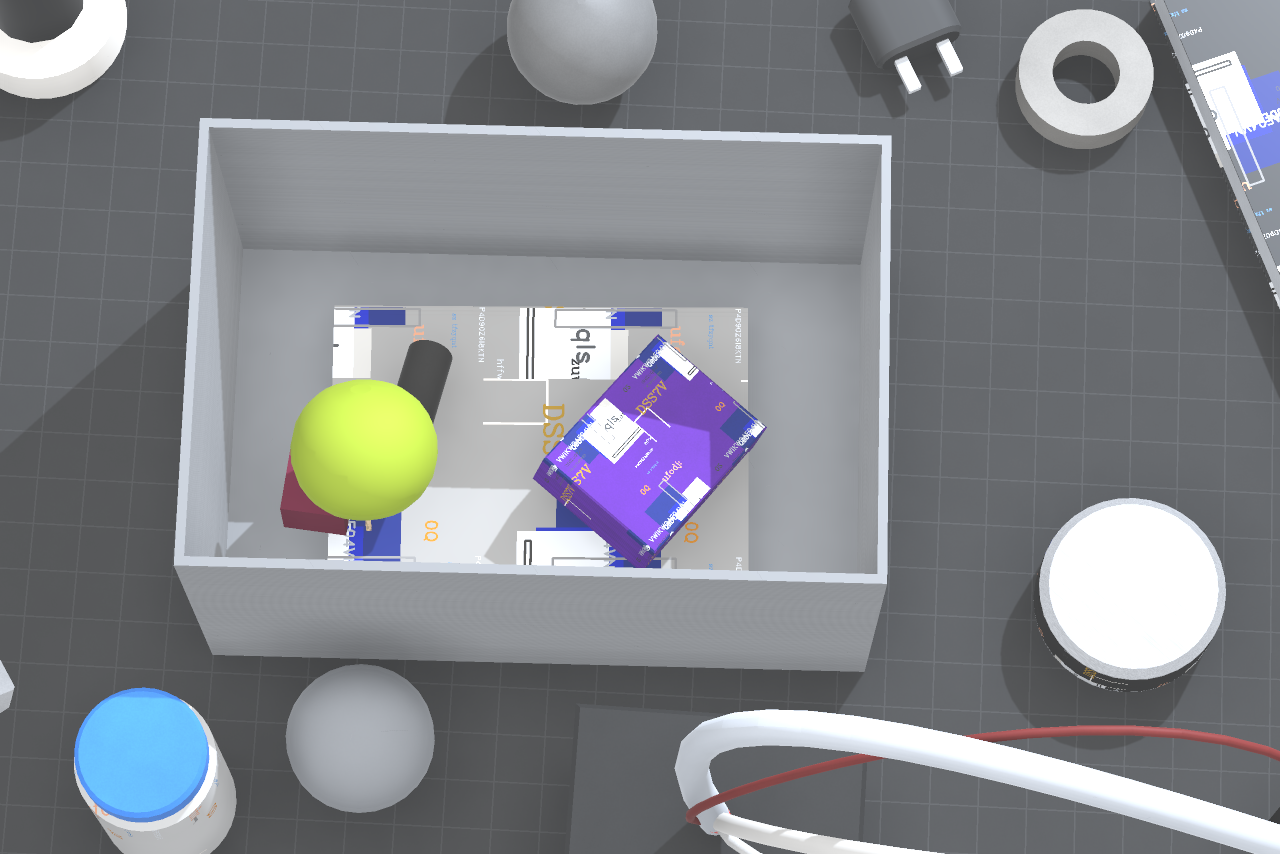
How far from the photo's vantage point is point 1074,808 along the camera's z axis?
6.157ft

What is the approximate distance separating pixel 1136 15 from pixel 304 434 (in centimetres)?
47.1

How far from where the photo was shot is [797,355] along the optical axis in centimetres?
193.2

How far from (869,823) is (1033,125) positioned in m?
0.347

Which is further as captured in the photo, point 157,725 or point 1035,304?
point 1035,304

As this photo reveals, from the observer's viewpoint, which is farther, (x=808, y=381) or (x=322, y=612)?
(x=808, y=381)

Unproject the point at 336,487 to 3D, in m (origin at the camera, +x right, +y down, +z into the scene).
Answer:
(-0.132, 0.026, 1.798)

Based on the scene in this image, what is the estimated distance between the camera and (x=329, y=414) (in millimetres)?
1800

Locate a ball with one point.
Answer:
[582,46]

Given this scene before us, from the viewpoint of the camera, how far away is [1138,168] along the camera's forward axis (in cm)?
196.2

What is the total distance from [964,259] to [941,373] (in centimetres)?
5.8

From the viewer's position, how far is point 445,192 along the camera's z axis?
1.860 m

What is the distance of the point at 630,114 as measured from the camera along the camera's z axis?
6.458 ft

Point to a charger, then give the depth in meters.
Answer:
(907, 34), 1.955 meters

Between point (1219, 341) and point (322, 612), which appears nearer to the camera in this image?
point (322, 612)

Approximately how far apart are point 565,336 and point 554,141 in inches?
5.86

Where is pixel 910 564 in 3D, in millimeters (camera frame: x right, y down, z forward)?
(125, 64, 1908)

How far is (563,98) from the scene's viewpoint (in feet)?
6.346

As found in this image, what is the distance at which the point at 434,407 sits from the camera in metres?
1.880
